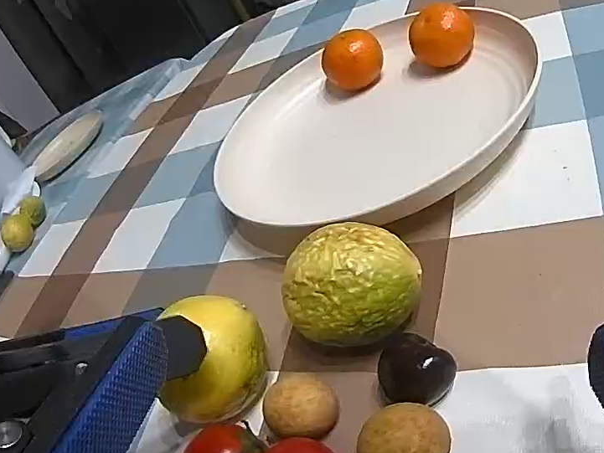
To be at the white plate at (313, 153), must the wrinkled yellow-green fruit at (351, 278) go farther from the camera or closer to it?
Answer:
farther
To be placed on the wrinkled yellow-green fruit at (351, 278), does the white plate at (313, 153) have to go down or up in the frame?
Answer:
down
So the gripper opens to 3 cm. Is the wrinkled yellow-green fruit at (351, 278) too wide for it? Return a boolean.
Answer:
true
